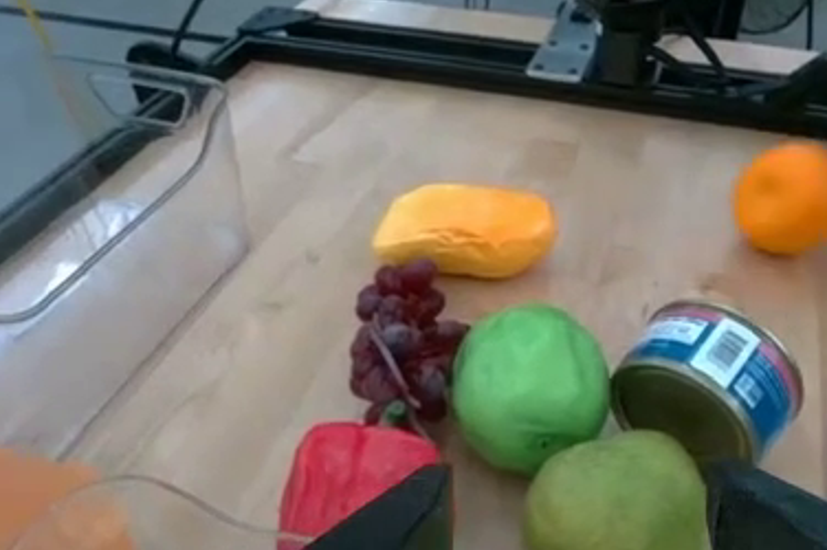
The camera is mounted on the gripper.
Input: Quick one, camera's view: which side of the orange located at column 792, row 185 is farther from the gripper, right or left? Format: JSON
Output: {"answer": "right"}
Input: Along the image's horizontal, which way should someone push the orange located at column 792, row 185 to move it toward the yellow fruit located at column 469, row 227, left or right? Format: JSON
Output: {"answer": "left"}
